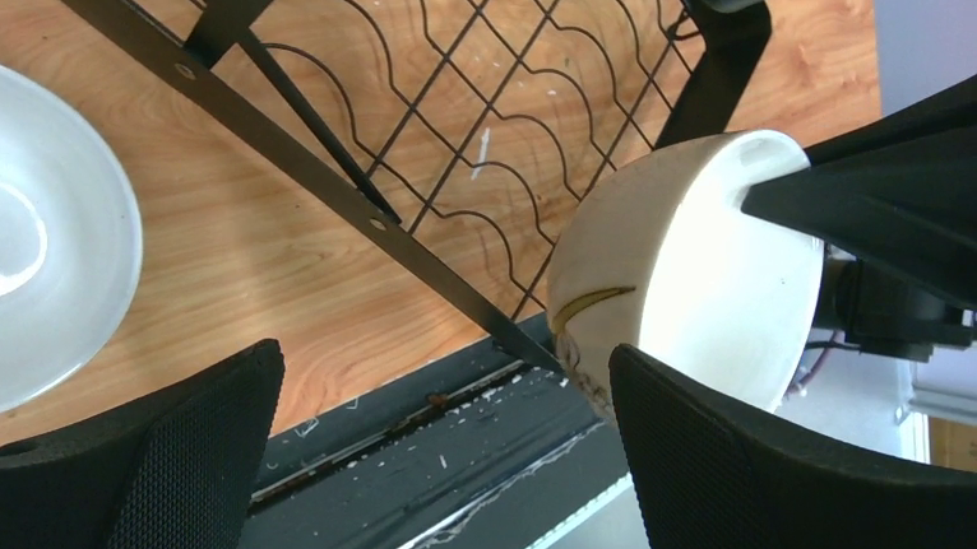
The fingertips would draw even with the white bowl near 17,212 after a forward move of 7.1 cm.
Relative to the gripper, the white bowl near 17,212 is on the left.
